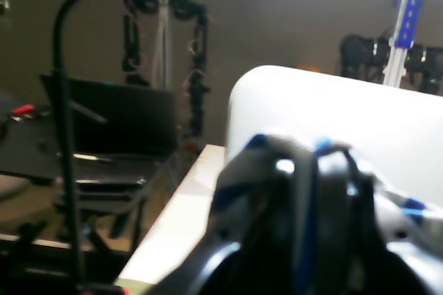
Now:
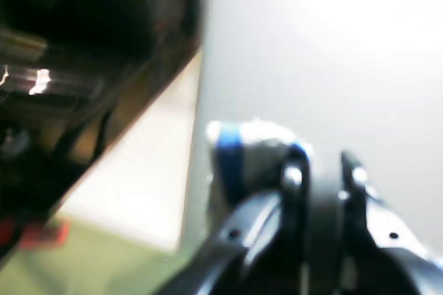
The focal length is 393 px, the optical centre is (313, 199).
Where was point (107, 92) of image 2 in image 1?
[144, 185]
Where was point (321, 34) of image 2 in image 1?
[305, 119]
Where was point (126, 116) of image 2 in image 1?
[156, 203]
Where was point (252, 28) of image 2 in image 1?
[261, 121]
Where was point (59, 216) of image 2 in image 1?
[122, 278]
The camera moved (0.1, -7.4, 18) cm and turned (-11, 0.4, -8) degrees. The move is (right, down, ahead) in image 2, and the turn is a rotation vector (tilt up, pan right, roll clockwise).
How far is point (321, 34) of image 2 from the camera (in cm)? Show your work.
Match in image 1: (305, 119)
Lens distortion: small
Corrected for the turn = (305, 119) rotated by (11, -0.4, 8) degrees = (319, 36)
Disparity in x = 319 - 321 = -2 px, too small to triangulate
Depth by eye: about 37.6 cm
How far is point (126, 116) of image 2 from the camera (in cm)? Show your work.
Match in image 1: (156, 203)
Lens distortion: small
Corrected for the turn = (156, 203) rotated by (11, -0.4, 8) degrees = (156, 104)
Disparity in x = 156 - 126 = 30 px
Pixels from centre = 156 - 313 = -157 px
Depth = (focal length * move right - pixels from centre * move ahead) / disparity = (393 * 0.1 - (-157) * 18) / 30 = (39.3 - (-2826)) / 30 = 2865.3 / 30 = 95.5 cm
